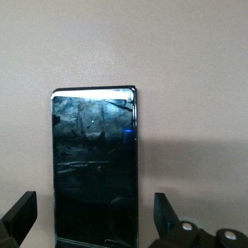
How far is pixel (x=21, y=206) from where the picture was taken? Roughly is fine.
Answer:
~12 centimetres
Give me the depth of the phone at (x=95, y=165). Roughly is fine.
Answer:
~17 centimetres
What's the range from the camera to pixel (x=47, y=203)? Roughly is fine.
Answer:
~18 centimetres
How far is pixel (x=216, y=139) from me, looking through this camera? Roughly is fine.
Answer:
~17 centimetres
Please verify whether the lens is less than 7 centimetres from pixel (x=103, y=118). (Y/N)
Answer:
N
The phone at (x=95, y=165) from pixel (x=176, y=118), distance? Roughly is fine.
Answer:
~8 centimetres
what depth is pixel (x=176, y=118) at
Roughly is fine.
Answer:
~17 centimetres
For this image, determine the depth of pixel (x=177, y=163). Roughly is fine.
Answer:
~17 centimetres
